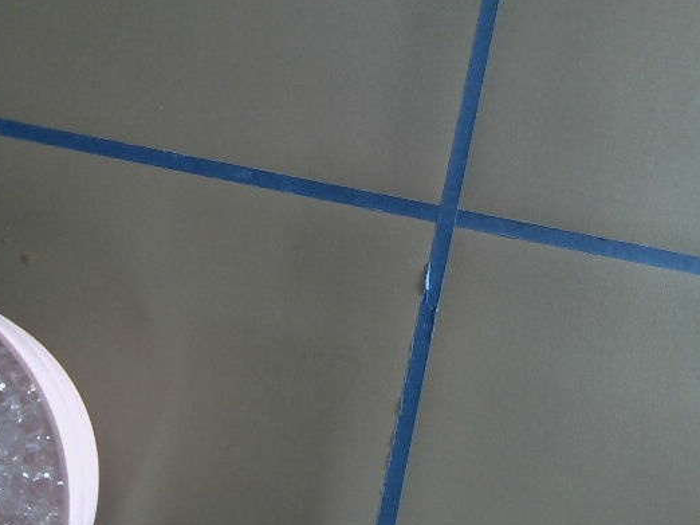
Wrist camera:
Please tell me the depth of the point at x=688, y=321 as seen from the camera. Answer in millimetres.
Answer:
I'd say 344 millimetres.
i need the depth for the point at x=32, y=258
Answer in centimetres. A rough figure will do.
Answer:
36 centimetres or so.
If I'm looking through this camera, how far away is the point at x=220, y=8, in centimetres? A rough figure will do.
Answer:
About 38 centimetres from the camera.
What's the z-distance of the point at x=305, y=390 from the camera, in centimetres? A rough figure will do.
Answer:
Roughly 35 centimetres from the viewpoint.
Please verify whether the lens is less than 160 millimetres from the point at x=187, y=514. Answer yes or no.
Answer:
No.
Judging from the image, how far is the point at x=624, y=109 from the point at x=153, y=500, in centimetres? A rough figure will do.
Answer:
The distance is about 35 centimetres.
